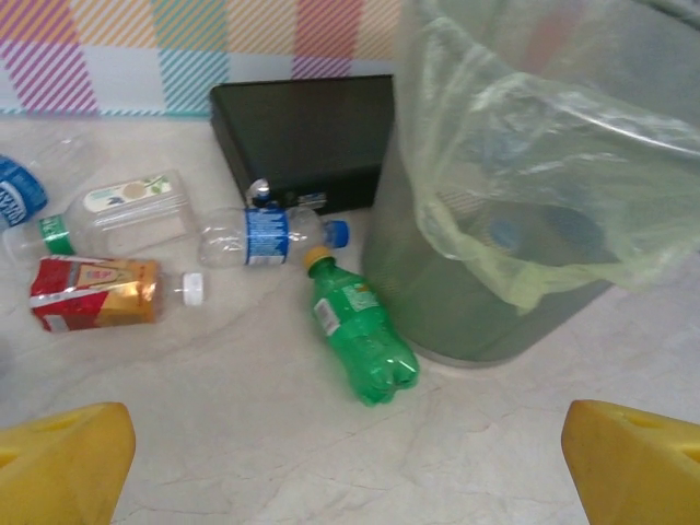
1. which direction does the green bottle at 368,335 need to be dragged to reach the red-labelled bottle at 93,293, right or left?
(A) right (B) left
B
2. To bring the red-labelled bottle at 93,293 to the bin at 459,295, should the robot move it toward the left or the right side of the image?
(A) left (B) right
B
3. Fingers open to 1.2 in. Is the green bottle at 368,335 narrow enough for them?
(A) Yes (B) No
B
